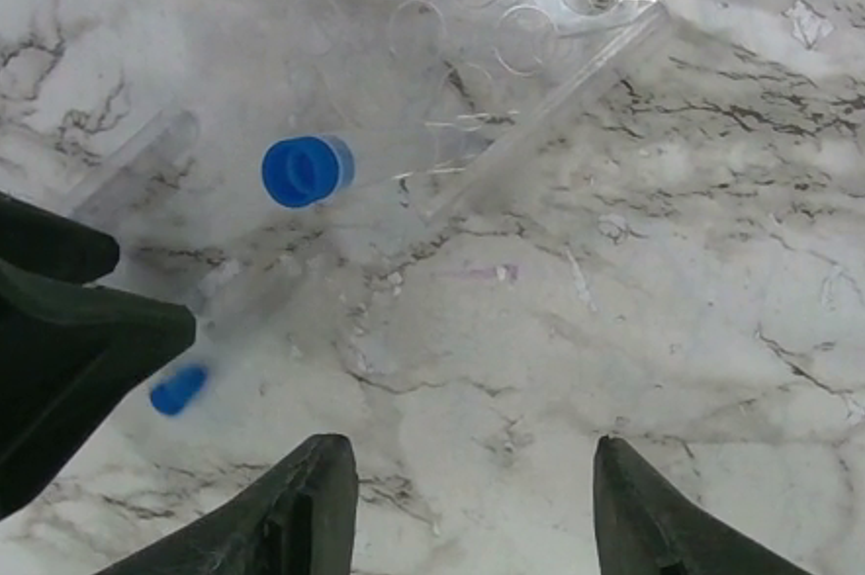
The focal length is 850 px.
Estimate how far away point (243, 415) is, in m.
0.28
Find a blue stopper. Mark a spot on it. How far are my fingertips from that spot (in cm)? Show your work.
Where the fingertips would meet: pixel (472, 457), depth ≈ 14.9 cm
Blue stopper: pixel (310, 159), depth ≈ 15.8 cm
Ahead = object depth − fingertip depth = 15.8 − 14.9 = 0.9 cm
Right of the fingertips ≈ -3.0 cm
Down from the fingertips ≈ -5.4 cm
Total distance = √(ahead² + right² + down²) = √(0.9² + (-3.0)² + (-5.4)²) = 6.2 cm
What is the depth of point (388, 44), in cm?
23.5
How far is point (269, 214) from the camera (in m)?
0.26
